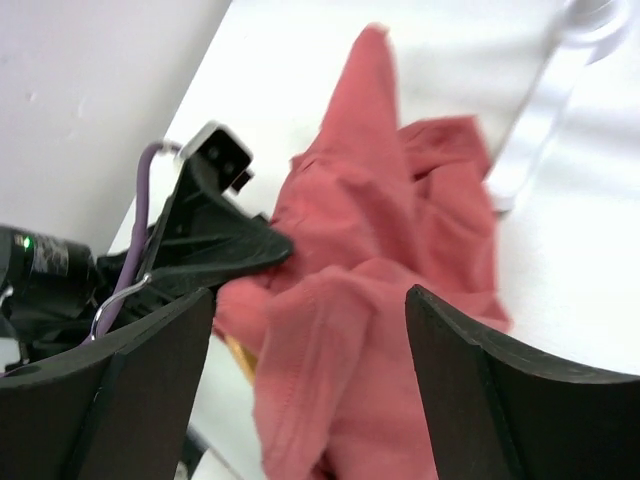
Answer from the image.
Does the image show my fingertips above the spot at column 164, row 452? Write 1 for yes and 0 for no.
1.
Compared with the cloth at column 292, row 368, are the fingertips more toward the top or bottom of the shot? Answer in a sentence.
The fingertips are closer to the top edge than the cloth at column 292, row 368.
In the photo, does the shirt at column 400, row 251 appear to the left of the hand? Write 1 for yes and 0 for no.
0
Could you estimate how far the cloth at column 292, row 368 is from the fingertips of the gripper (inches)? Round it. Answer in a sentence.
I estimate 2 inches.
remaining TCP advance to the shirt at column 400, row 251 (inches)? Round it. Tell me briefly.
Still 3 inches.
